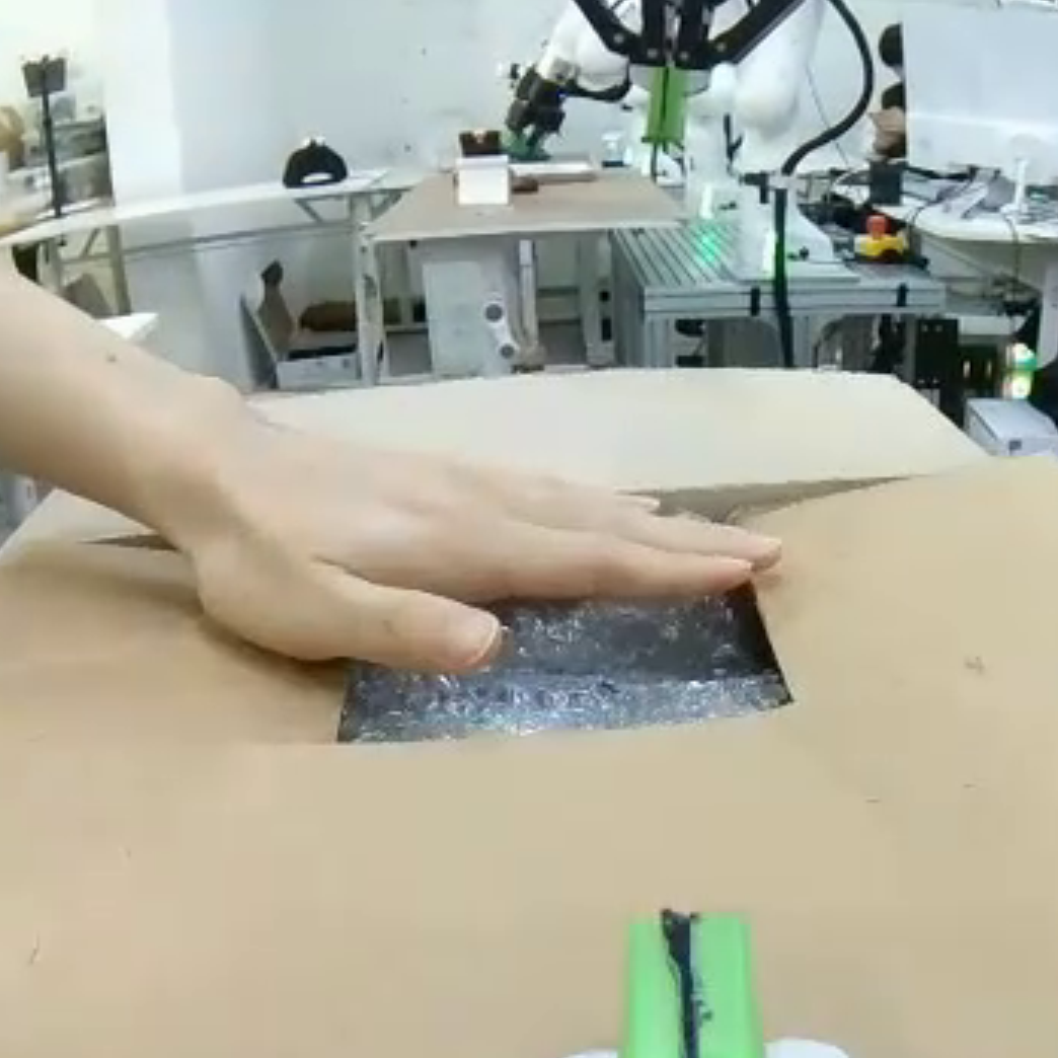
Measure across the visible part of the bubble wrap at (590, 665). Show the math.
Real span ≈ 9.8 cm
Opposite edges: (350, 680), (769, 654)
Span in the image = √((769 - 350)² + (680 - 654)²) = 420 px
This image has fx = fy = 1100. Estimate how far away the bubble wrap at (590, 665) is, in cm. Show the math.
Depth = focal length × real span / span in the image = 1100 × 9.8 / 420 = 25.7 cm
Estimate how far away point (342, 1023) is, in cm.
15.6
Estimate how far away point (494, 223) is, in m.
1.946
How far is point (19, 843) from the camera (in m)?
0.196
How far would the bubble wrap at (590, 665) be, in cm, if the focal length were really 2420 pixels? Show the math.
Depth = focal length × real span / span in the image = 2420 × 9.8 / 420 = 56.5 cm
